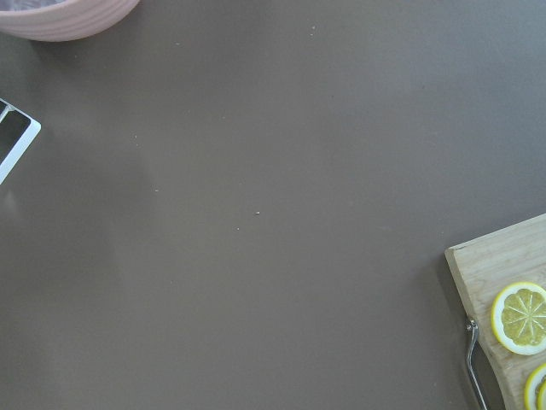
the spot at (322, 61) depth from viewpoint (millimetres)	369
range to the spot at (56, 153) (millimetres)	342
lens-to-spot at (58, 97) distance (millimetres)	349
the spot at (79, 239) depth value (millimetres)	334
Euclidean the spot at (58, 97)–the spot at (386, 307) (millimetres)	340
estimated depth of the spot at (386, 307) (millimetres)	343
